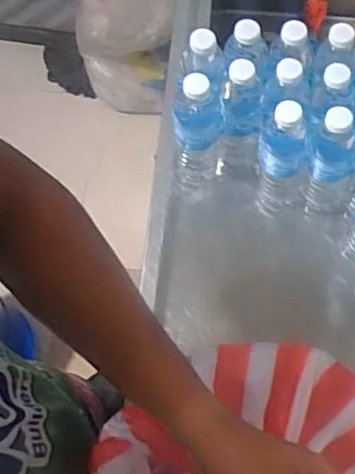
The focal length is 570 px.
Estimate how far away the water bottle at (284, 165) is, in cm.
75.5
